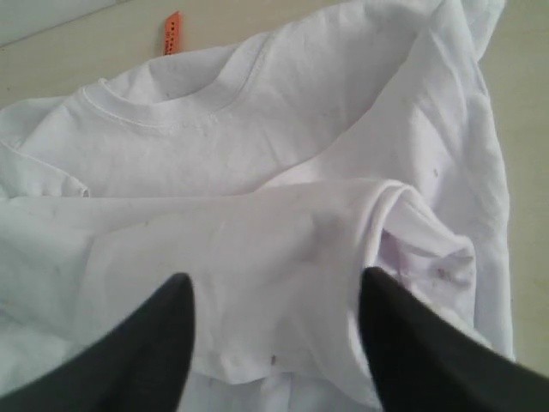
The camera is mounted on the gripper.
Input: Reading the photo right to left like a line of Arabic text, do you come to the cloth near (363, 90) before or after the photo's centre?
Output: before
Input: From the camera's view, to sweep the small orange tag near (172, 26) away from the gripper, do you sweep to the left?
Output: yes
